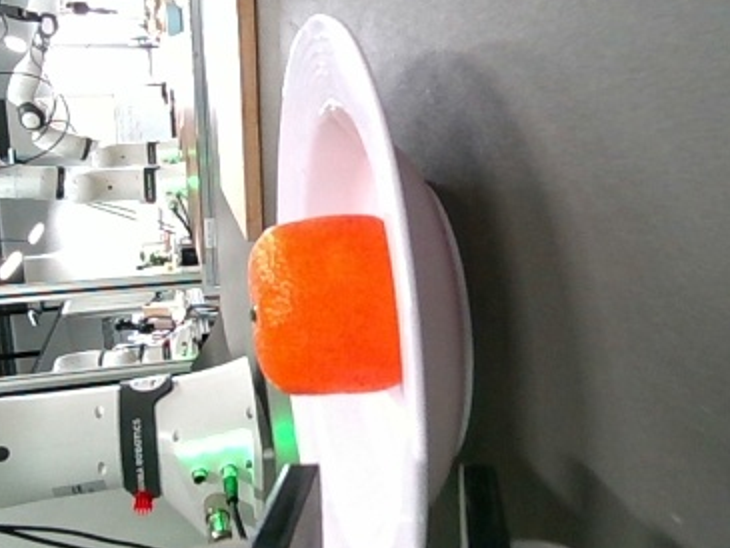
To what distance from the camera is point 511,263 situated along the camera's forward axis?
0.203 m

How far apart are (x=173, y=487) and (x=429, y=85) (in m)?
0.674

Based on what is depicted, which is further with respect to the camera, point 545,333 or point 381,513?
point 381,513

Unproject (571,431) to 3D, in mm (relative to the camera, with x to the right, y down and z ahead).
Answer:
(48, 36, 178)

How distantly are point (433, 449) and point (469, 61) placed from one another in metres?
0.109

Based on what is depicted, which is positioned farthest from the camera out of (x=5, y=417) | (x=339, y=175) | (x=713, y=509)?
(x=5, y=417)

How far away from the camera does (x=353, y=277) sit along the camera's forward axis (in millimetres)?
243

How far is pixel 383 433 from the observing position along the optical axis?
30.0 cm

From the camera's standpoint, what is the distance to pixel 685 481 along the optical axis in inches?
5.41

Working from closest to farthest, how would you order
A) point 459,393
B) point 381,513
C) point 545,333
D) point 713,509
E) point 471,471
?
point 713,509, point 471,471, point 545,333, point 459,393, point 381,513

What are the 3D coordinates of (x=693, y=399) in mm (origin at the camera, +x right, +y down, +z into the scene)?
(58, 22, 134)

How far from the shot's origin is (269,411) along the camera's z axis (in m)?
0.826

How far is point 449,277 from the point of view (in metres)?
0.217

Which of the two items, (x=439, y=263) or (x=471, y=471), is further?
(x=439, y=263)

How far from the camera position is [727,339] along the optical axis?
12.3 cm

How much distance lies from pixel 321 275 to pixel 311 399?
123 mm

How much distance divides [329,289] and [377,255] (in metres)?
0.018

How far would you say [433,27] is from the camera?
0.248 m

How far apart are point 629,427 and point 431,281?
0.221 ft

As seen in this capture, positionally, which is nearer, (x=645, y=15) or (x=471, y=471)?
(x=645, y=15)

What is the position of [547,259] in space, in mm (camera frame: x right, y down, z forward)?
(44, -4, 184)

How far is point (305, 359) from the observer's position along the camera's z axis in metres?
0.251

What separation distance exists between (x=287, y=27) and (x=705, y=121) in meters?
0.441
